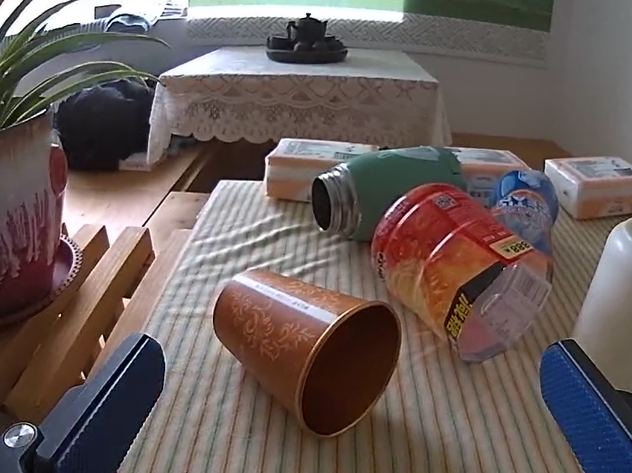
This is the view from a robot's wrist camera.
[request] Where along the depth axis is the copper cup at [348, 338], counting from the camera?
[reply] 25.0 cm
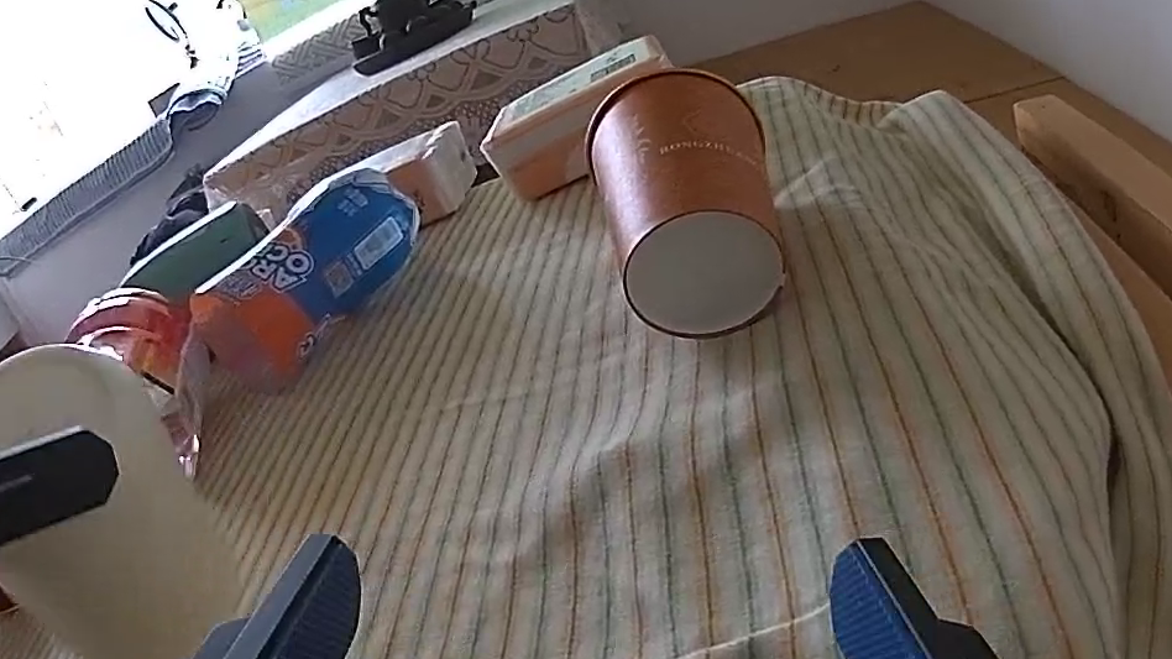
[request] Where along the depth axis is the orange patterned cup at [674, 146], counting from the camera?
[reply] 24.8 cm
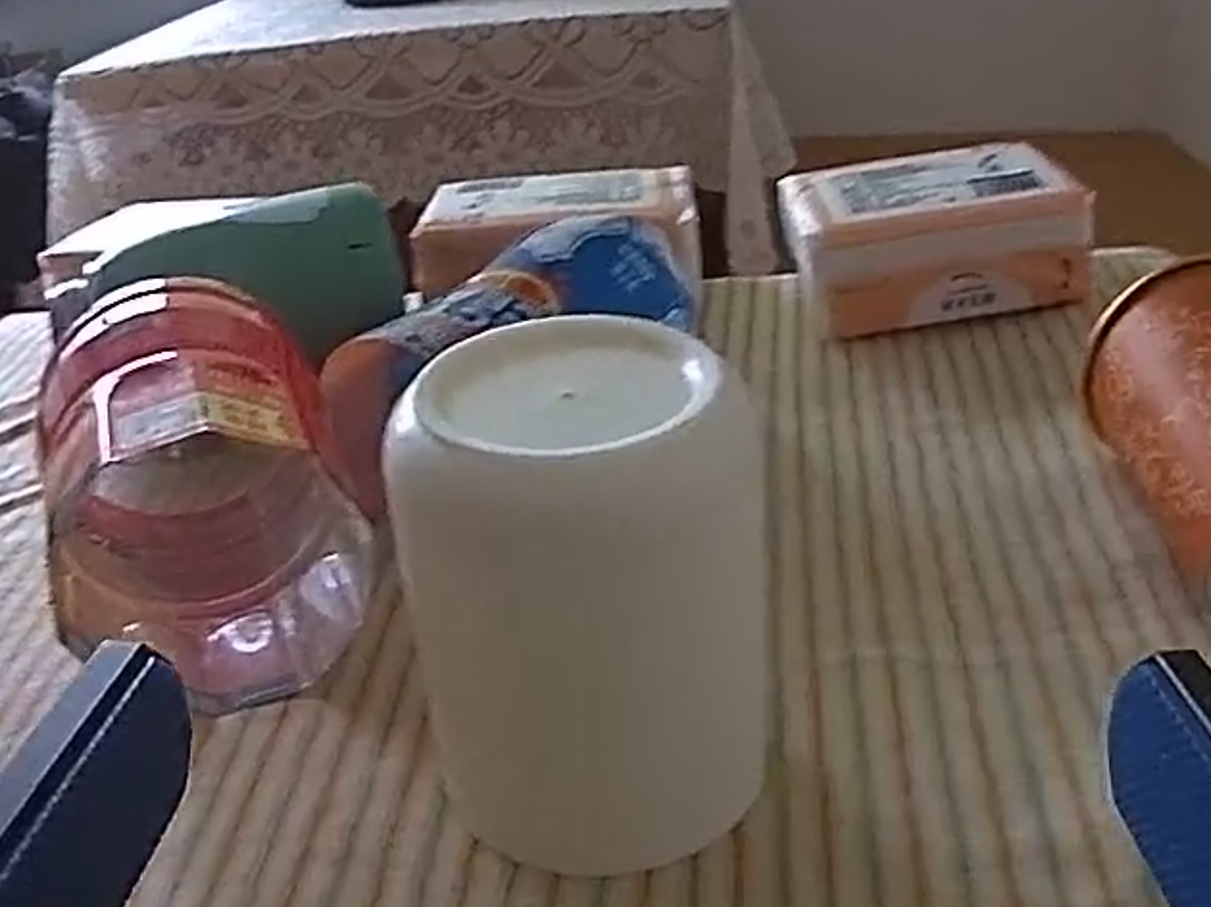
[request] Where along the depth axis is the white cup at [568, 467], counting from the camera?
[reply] 19.5 cm
